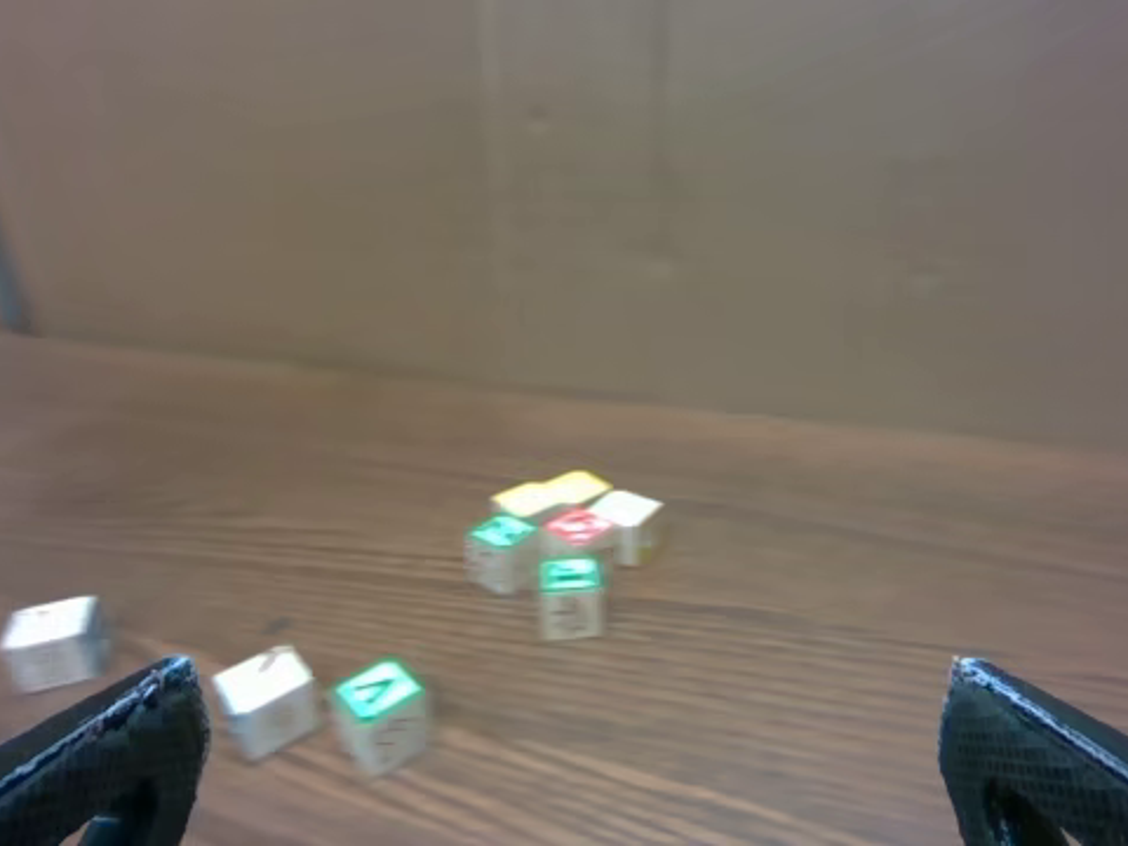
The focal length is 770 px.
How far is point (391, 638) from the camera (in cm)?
39.4
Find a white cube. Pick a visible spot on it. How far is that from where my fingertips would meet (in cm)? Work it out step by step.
Where the fingertips would meet: pixel (567, 700), depth ≈ 9.5 cm
White cube: pixel (55, 642), depth ≈ 35.8 cm
Forward = object depth - fingertip depth = 35.8 - 9.5 = 26.3 cm
Right of the fingertips ≈ -24.3 cm
Down from the fingertips ≈ 7.1 cm
Total distance = √(forward² + right² + down²) = √(26.3² + (-24.3)² + 7.1²) = 36.5 cm
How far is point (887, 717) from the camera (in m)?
0.334
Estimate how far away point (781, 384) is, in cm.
62.6
